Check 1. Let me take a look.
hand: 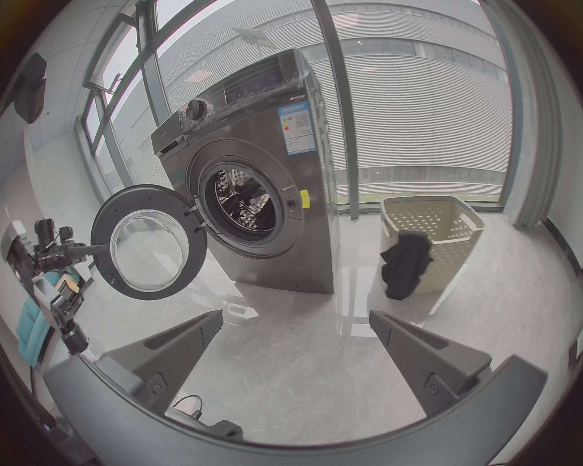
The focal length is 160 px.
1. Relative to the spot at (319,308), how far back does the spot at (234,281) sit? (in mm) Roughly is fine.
233
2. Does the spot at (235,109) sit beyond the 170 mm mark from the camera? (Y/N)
Y
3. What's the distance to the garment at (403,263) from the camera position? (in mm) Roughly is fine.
405
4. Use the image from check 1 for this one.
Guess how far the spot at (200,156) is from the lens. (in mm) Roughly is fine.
419
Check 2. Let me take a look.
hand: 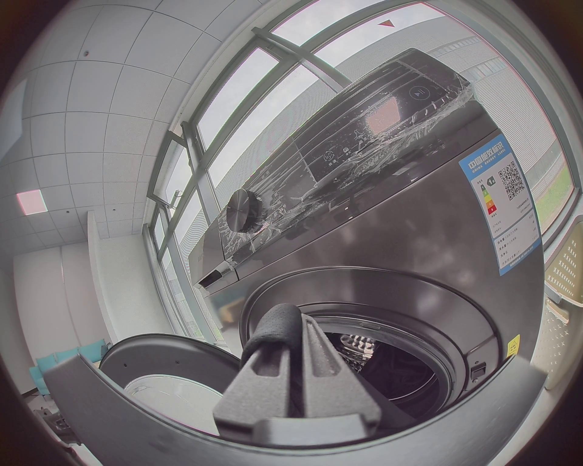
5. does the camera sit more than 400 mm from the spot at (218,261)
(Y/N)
N
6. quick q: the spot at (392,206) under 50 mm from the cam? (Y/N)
N
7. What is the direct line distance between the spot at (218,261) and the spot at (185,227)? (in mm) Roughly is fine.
2270
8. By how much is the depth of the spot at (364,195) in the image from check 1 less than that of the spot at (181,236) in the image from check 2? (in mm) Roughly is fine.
1009
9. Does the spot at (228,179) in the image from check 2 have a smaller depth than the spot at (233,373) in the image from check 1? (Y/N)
N
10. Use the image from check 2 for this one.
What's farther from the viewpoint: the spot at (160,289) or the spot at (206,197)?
spot at (160,289)
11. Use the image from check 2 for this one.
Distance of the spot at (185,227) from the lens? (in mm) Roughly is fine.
2020
